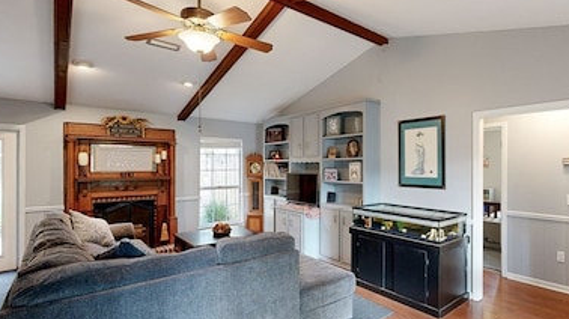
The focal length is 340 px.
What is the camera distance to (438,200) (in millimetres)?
3832

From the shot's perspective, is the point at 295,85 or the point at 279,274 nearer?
the point at 279,274

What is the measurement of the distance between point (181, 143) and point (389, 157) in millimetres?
3863

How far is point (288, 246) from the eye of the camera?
106 inches

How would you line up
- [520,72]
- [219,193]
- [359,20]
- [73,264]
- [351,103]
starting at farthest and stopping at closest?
[219,193]
[351,103]
[359,20]
[520,72]
[73,264]

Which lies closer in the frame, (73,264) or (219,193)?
(73,264)

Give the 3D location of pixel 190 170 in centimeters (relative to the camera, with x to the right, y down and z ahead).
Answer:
(-163, 21, 663)

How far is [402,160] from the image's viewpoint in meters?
4.27

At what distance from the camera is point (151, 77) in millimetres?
5118

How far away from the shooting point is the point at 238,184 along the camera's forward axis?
23.9 feet

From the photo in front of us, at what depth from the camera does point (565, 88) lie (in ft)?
8.99

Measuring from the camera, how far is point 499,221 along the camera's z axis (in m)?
4.42

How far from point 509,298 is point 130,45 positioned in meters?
5.23

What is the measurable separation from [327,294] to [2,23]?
4036 mm

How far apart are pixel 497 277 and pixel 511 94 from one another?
2.50 m

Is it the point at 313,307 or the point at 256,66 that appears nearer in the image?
the point at 313,307

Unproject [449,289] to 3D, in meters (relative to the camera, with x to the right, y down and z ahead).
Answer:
(1.74, 1.36, 3.30)

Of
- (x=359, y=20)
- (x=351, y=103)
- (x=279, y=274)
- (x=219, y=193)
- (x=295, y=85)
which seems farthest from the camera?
(x=219, y=193)

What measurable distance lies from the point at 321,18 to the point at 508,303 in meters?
3.72

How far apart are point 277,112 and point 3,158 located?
13.4 ft

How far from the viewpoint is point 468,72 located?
351 centimetres

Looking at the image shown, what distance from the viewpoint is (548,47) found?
2.85m

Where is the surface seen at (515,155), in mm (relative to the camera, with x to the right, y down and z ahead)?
(3045, -52, 4013)
